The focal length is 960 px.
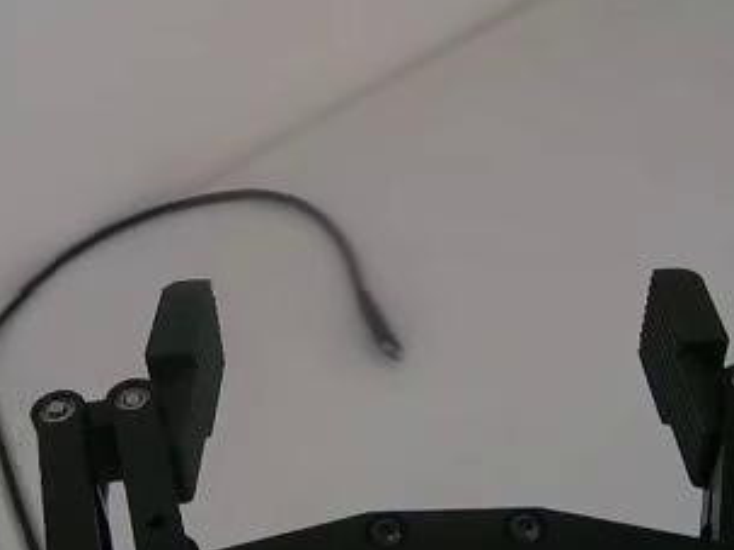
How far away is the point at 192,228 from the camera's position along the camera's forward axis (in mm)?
506

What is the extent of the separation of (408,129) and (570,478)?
0.27m

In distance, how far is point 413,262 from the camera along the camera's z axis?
17.34 inches

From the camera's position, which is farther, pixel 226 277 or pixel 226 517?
pixel 226 277

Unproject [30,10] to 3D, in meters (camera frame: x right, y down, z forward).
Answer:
(-0.152, -0.120, 0.433)

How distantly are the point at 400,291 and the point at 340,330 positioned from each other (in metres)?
0.03

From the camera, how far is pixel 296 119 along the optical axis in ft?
1.83

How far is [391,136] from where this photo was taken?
0.54 metres

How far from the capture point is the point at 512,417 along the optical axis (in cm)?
34.9

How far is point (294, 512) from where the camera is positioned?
0.34 m

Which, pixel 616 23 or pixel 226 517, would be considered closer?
pixel 226 517

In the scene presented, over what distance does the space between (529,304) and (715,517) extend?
0.26 m

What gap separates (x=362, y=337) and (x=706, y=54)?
0.26 m

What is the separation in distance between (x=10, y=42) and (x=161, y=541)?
358mm

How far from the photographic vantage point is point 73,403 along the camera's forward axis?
0.15 metres

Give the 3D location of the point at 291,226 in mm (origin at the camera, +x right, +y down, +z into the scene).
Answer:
(-38, -25, 487)

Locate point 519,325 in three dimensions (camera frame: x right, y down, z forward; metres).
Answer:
(0.062, 0.020, 0.386)

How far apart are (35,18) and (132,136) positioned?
7.8cm

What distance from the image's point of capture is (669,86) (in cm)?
49.2

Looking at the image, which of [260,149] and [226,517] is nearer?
[226,517]

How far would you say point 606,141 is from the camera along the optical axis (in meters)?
0.47
